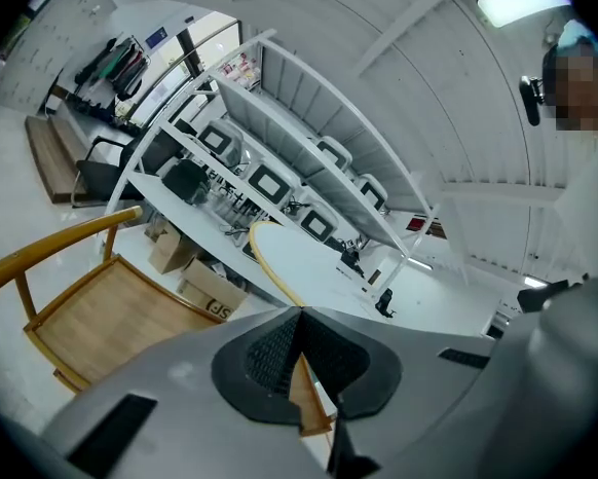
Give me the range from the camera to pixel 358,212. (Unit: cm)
121.7
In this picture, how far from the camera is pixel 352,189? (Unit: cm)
90.6
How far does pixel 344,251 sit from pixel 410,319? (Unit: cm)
429.7
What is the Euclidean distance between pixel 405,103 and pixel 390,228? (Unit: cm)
154.4
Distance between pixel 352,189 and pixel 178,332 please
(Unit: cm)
102.1
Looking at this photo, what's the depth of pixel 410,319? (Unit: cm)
366.7
